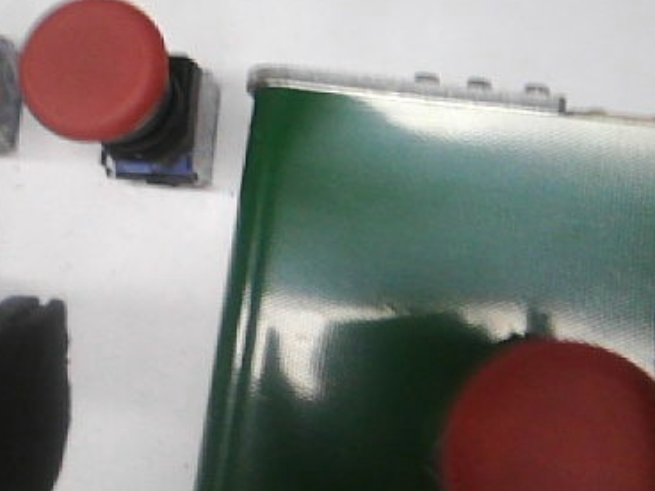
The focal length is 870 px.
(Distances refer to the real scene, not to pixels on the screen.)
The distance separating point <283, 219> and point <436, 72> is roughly 9.9 cm.
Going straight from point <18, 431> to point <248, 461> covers 12.2 cm.
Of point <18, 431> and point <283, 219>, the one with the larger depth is point <283, 219>.
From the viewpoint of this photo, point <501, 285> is 20.8 cm away.
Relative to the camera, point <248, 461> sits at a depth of 21.0 cm.
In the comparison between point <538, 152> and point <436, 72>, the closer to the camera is point <538, 152>.
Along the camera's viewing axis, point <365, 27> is 29.0 cm out.
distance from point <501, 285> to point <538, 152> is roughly 3.3 cm
